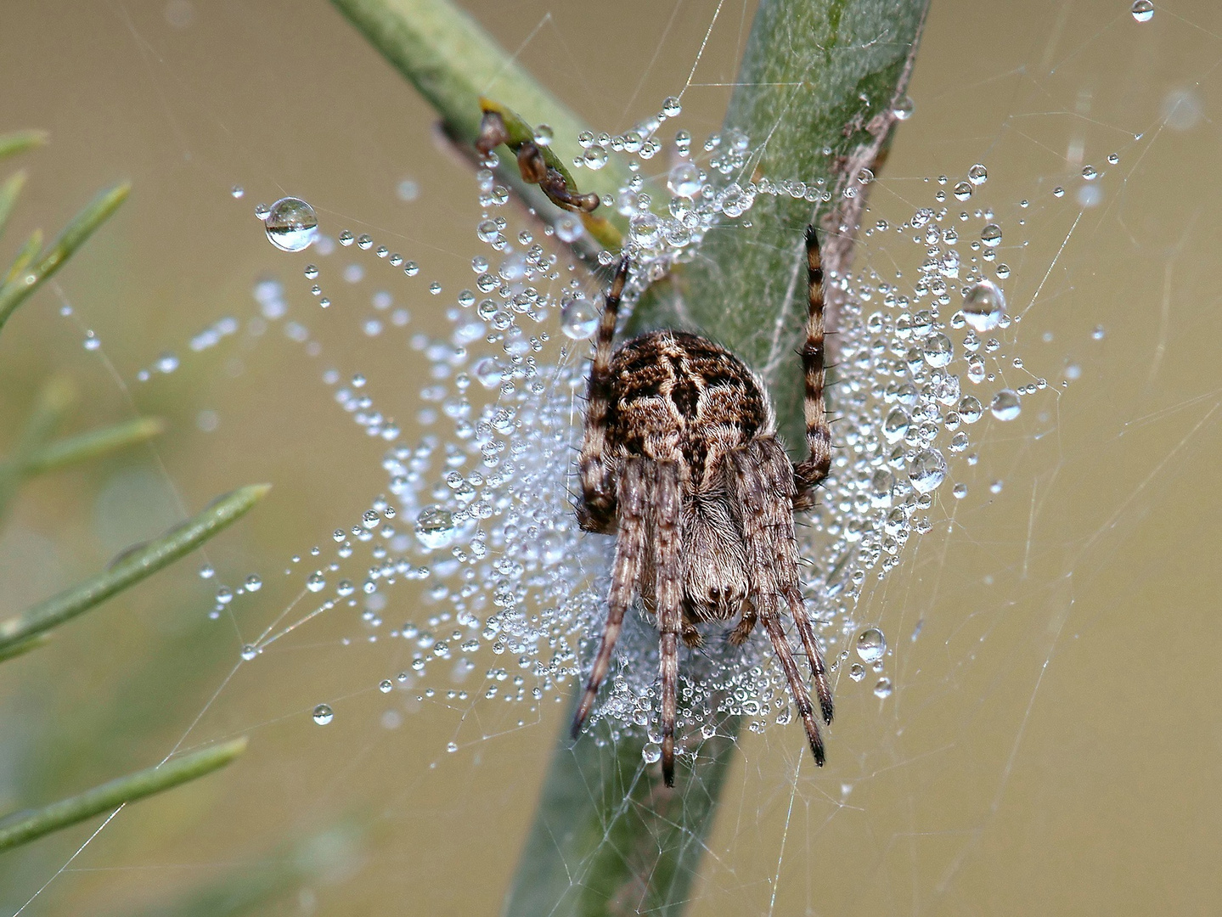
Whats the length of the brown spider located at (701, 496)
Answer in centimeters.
Roughly 1.2 cm.

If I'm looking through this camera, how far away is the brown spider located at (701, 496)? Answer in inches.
The brown spider located at (701, 496) sits about 1.0 in away.

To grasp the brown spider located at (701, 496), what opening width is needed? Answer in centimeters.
Best guess: 0.6 cm.

